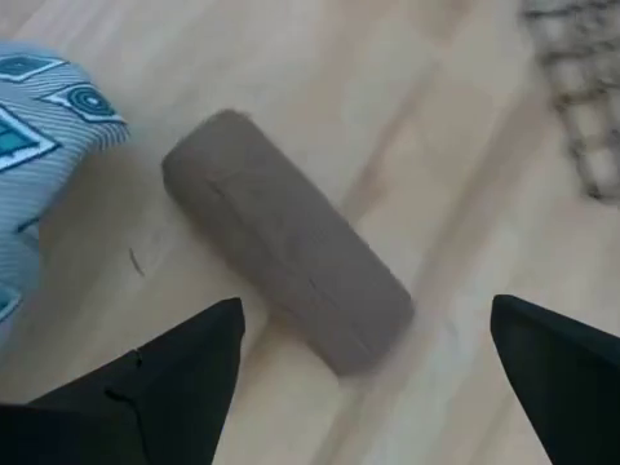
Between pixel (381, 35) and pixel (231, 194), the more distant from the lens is pixel (381, 35).
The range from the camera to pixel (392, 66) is 19.6 cm.
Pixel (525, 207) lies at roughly 20.4 cm from the camera.
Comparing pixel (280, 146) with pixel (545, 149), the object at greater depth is pixel (545, 149).
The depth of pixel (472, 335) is 18.7 cm.
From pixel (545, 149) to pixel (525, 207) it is 3.5 cm.
